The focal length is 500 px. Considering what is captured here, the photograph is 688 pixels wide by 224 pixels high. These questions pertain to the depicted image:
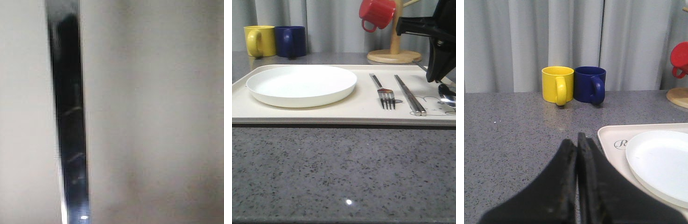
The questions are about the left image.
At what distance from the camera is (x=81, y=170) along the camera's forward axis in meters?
0.102

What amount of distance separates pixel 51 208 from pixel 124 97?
0.039 m

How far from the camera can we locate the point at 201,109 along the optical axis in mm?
145

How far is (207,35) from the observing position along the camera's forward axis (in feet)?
0.482

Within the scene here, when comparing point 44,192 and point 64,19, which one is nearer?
point 64,19

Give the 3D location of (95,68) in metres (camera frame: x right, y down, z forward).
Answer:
(-0.005, -0.013, 0.150)

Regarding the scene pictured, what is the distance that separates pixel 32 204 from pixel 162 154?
4.1 centimetres

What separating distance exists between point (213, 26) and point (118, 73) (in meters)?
0.030

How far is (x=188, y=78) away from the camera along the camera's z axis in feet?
0.483

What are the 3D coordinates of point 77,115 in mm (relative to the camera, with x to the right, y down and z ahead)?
(-7, 1, 100)

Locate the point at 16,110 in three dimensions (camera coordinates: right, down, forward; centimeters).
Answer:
(-2.9, 0.0, 15.0)

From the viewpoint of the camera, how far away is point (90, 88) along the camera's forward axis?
0.149 m

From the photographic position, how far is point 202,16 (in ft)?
0.486

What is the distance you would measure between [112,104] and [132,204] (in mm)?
30

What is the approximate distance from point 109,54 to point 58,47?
0.051 meters

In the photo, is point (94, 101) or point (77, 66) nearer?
point (77, 66)

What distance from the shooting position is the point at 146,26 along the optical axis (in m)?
0.150

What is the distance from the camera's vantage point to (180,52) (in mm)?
148

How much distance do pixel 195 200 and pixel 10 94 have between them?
0.063 m

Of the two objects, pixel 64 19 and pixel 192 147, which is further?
pixel 192 147

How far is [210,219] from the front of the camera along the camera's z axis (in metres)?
0.142
